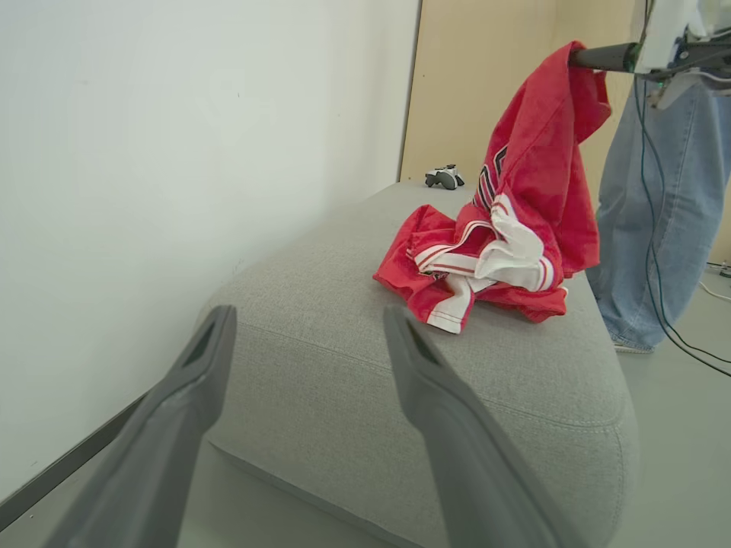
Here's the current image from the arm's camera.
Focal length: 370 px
Find the depth of the spot at [309, 167]. about 125.6 cm
what depth is the spot at [358, 268] at about 60.0 cm
Depth of the spot at [255, 214] minus depth of the spot at [148, 155]? about 35.9 cm
How much is the distance from the spot at [309, 167] to the spot at [255, 214]? about 33.4 cm
Is the spot at [101, 224] at a shallower depth than the spot at [336, 84]? Answer yes or no. yes
